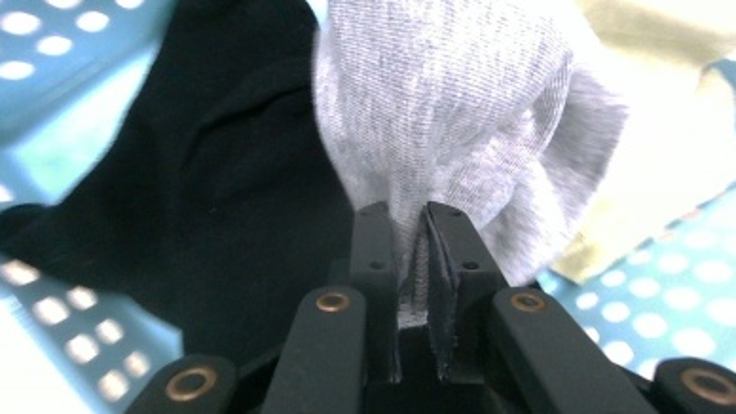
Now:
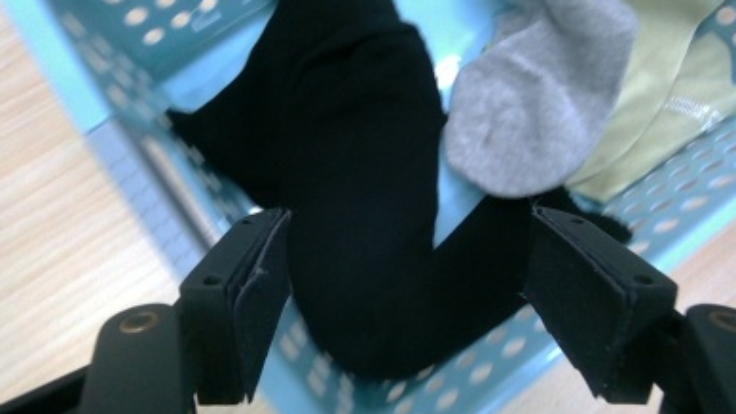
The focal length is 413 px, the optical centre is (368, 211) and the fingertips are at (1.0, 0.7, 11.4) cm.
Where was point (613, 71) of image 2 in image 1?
[601, 149]
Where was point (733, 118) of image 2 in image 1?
out of view
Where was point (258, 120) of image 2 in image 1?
[139, 211]
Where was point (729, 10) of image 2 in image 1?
out of view
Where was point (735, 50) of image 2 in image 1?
out of view
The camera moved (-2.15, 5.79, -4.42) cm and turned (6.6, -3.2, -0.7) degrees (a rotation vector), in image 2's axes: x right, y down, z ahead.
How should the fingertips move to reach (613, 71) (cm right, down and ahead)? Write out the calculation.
Same point in image 1: (601, 149)
Lens distortion: small
Corrected for the turn = (601, 149) rotated by (-6.6, 3.2, 0.7) degrees = (630, 199)
Parallax in y = 199 - 71 = 128 px
Pixels from centre = 199 - 211 = -12 px
Depth = (focal length × move down - pixels from centre × move ahead) / parallax = (413 × 5.79 - (-12) × (-4.42)) / 128 = (2391.27 - 53.04) / 128 = 2338.23 / 128 = 18.3 cm
Right of the camera ≈ 11.0 cm
Down from the camera ≈ -6.3 cm
Offset = (right, down, depth) - fingertips = (11.0, -6.3, 18.3) - (1.0, 0.7, 11.4) = (10.0, -7.0, 6.9) cm
Would the fingertips close on that exact spot? no
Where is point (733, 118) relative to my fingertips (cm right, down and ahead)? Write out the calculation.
Same point in image 1: out of view, so can't triangulate
Depth by eye ≈ 20.4 cm
Right of the camera ≈ 18.2 cm
Down from the camera ≈ -4.6 cm
Offset = (right, down, depth) - fingertips = (18.2, -4.6, 20.4) - (1.0, 0.7, 11.4) = (17.2, -5.3, 9.0) cm
Would the fingertips close on that exact spot? no
